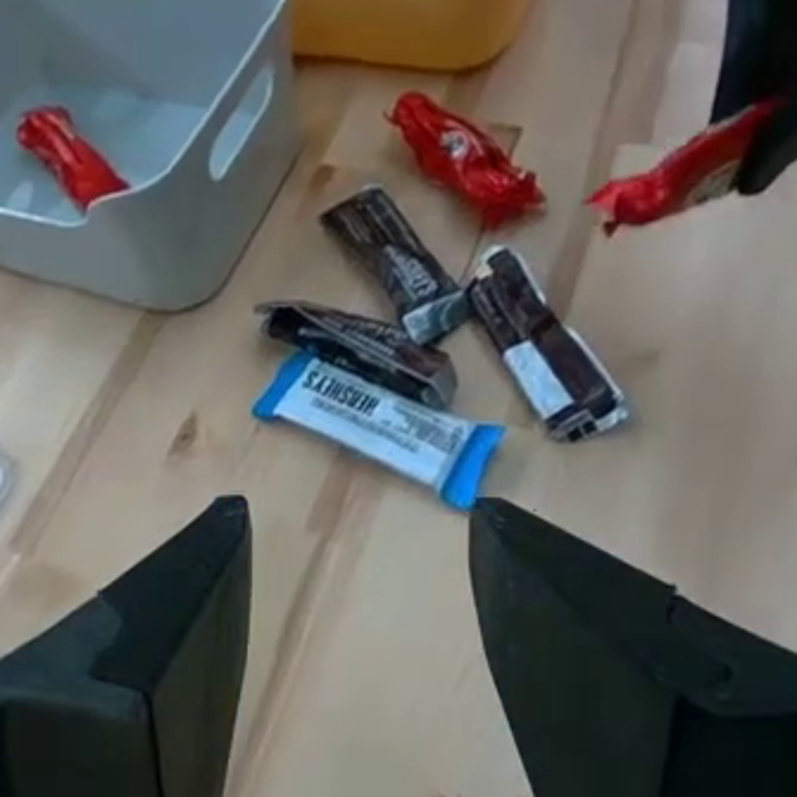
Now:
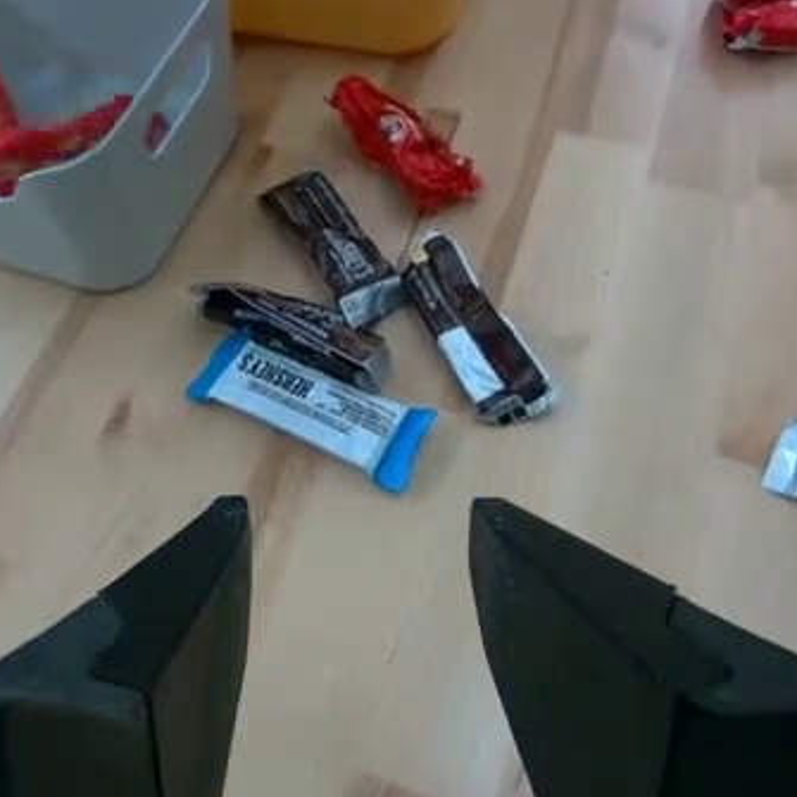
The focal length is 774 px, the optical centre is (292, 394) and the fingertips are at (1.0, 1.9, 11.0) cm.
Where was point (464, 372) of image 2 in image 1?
[531, 388]
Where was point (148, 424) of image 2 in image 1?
[215, 442]
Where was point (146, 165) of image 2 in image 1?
[209, 187]
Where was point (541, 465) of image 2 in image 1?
[613, 481]
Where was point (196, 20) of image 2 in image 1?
[257, 45]
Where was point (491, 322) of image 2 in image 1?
[558, 337]
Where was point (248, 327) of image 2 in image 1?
[313, 345]
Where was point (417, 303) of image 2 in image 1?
[482, 318]
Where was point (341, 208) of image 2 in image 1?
[403, 225]
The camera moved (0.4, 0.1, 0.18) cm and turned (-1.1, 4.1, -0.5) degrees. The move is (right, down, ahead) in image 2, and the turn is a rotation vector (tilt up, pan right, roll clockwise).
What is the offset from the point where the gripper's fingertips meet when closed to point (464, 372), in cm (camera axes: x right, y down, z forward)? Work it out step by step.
Same point in image 1: (531, 388)
Lens distortion: small
With the camera's turn undone = (531, 388) rotated by (1.1, -4.1, 0.5) degrees = (472, 375)
Parallax in x = 472 − 464 = 8 px, too small to triangulate
Depth ≈ 28.7 cm
Right of the camera = (x − centre x) × depth ÷ focal length = (464 − 292) × 28.7 ÷ 774 = 6.4 cm
Down from the camera = (y − centre y) × depth ÷ focal length = (372 − 394) × 28.7 ÷ 774 = -0.8 cm
Offset = (right, down, depth) − fingertips = (6.4, -0.8, 28.7) − (1.0, 1.9, 11.0) = (5.4, -2.7, 17.7) cm
If I closed now, would that point be between the fingertips? no
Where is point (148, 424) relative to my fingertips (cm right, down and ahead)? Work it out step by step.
Same point in image 1: (215, 442)
Lens distortion: small, but there's too little parallax to triangulate reliably
Depth ≈ 30.4 cm
Right of the camera = (x − centre x) × depth ÷ focal length = (148 − 292) × 30.4 ÷ 774 = -5.7 cm
Down from the camera = (y − centre y) × depth ÷ focal length = (424 − 394) × 30.4 ÷ 774 = 1.2 cm
Offset = (right, down, depth) − fingertips = (-5.7, 1.2, 30.4) − (1.0, 1.9, 11.0) = (-6.7, -0.7, 19.4) cm
If I closed now, would that point be between the fingertips? no
